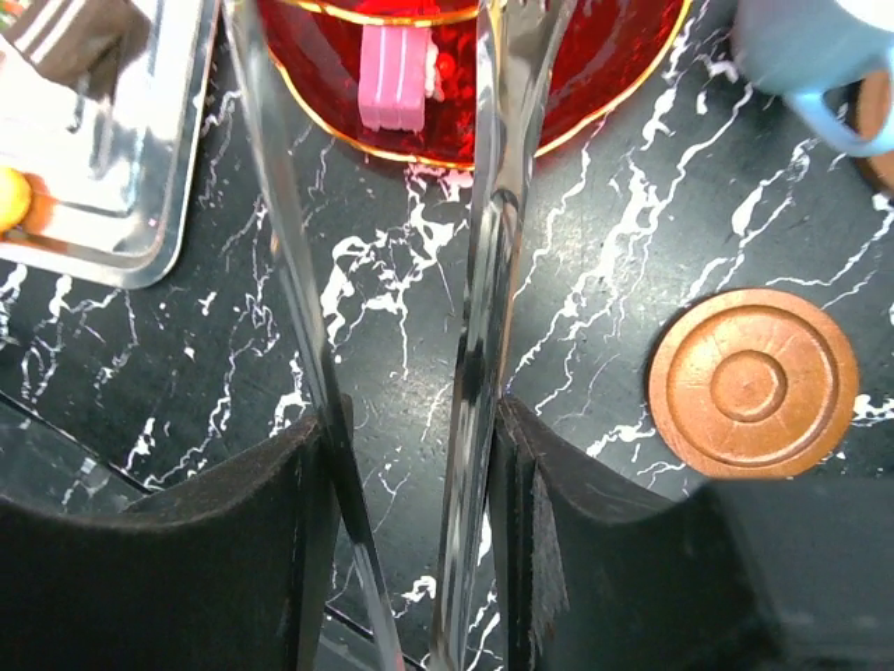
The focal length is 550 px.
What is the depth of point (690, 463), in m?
0.307
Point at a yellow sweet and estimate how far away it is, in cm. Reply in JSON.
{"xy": [17, 195], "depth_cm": 34.0}
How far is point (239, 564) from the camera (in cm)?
6.5
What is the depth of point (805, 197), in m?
0.297
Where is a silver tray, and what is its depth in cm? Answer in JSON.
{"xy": [104, 153], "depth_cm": 34.4}
